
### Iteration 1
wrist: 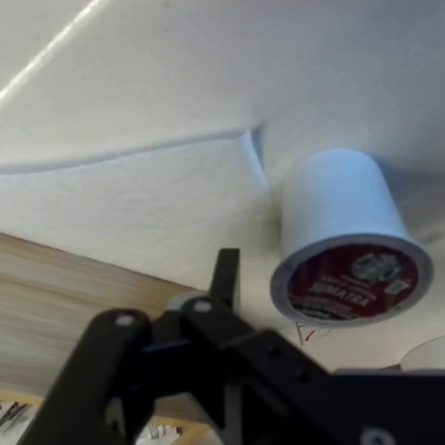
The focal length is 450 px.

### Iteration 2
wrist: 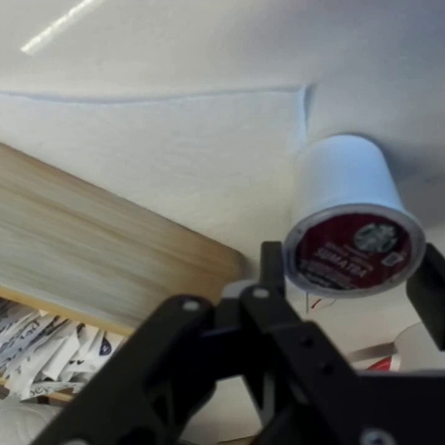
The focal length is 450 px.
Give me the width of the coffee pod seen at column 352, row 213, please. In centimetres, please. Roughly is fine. approx. 4 centimetres
